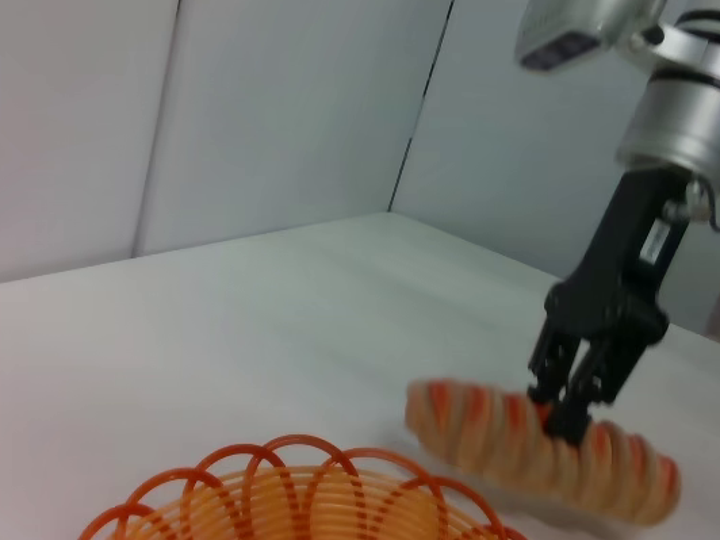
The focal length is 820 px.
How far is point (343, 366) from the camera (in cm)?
50.6
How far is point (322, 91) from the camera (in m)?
0.706
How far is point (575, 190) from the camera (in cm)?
82.7
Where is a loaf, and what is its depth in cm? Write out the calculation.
Pixel: (543, 450)
Endpoints: (407, 409), (679, 494)
Apparent size = sqrt((679 - 407)^2 + (494 - 409)^2) = 285 px
Real size: about 13.1 cm
Depth = focal length * real size / apparent size = 820 * 13.1 / 285 = 37.7 cm
